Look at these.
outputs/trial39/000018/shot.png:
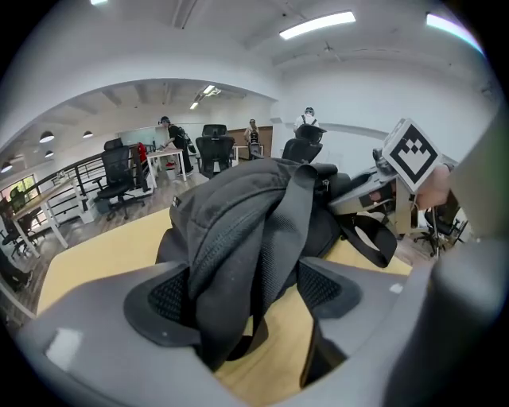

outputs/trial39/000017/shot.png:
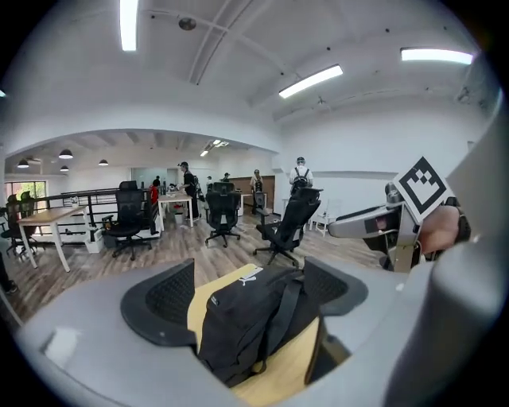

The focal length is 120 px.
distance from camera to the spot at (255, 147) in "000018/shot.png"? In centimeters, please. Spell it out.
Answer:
three hundred eighty-four centimetres
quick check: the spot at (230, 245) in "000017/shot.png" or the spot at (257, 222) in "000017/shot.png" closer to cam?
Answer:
the spot at (230, 245) in "000017/shot.png"
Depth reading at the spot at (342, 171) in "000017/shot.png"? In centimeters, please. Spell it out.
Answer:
two hundred fifty-five centimetres
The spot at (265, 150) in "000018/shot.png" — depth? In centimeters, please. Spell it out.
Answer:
four hundred thirty-nine centimetres
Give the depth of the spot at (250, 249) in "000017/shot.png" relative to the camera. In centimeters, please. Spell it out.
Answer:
two hundred two centimetres
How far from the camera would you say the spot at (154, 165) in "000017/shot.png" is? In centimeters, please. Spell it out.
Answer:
four hundred eighty-eight centimetres
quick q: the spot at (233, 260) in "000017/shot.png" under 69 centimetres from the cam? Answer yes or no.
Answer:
no
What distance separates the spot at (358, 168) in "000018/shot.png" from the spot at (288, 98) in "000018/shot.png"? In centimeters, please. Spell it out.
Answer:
two hundred seventy-three centimetres
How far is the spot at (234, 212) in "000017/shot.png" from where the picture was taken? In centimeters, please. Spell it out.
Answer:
two hundred six centimetres
